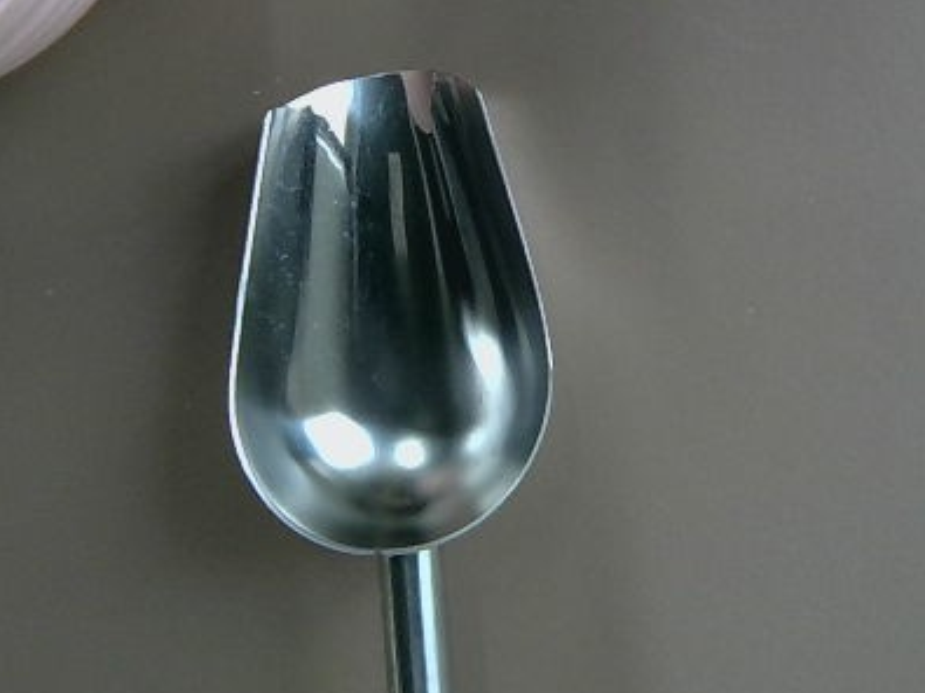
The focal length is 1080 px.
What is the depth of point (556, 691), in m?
0.353
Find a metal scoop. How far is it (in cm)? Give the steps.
Location: (389, 352)
Edge pixels: (389, 76), (389, 668)
Span in the image = 668 - 76 = 592 px
Actual span ≈ 18.4 cm
Depth = focal length · actual span / span in the image = 1080 · 18.4 / 592 = 33.6 cm
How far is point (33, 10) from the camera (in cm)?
28.2
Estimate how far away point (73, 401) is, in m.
0.368
